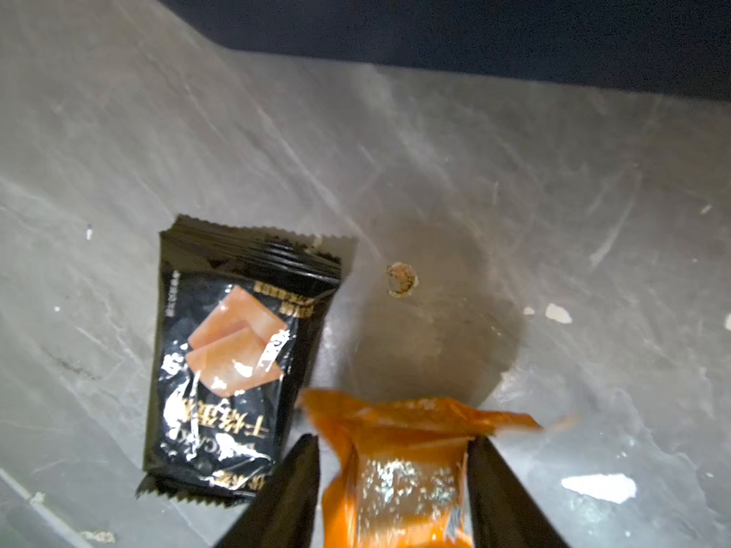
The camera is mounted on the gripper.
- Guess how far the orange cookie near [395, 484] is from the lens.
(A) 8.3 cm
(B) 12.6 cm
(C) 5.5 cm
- (A)
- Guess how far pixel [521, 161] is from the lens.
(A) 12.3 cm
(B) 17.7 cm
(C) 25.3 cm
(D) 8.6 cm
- (D)
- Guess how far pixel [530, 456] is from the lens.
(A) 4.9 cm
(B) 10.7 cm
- (B)
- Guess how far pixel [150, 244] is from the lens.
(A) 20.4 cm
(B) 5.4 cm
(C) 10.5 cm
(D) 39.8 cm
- (C)
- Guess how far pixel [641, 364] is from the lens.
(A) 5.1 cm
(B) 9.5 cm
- (B)
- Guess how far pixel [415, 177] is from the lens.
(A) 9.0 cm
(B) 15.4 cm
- (A)
